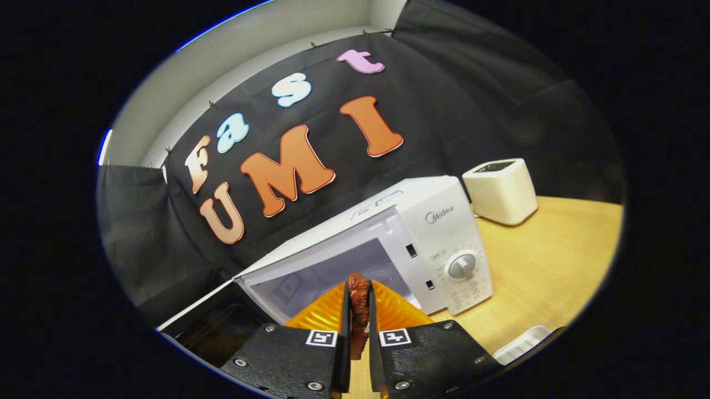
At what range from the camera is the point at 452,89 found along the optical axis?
54.1cm

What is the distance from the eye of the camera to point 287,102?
60.7 centimetres

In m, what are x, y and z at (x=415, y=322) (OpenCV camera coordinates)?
(0.031, 0.073, 0.071)

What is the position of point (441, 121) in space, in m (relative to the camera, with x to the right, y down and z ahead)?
(0.341, -0.382, 0.581)

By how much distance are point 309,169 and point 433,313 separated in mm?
634

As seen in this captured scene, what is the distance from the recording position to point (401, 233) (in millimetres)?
209

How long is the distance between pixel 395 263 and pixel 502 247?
29.7cm

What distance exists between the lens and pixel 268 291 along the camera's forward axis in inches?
11.84

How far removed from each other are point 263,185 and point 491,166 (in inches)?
32.63

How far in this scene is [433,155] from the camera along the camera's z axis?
1.994ft

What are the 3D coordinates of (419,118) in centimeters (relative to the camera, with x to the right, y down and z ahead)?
(24.6, -38.2, 58.9)

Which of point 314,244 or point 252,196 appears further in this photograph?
point 252,196

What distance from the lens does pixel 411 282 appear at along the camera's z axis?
0.222m

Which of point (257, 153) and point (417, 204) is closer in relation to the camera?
point (417, 204)

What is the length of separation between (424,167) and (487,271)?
1.698 feet

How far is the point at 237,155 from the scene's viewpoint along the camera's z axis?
642 mm

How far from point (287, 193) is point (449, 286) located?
637mm

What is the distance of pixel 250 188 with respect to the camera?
0.657 m

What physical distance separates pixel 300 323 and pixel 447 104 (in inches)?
33.59

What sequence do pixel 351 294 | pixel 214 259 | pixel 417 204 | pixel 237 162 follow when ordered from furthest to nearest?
pixel 214 259
pixel 237 162
pixel 417 204
pixel 351 294

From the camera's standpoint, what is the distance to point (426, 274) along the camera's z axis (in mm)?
212

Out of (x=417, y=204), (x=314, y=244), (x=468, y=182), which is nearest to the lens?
(x=417, y=204)

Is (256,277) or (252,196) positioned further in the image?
(252,196)
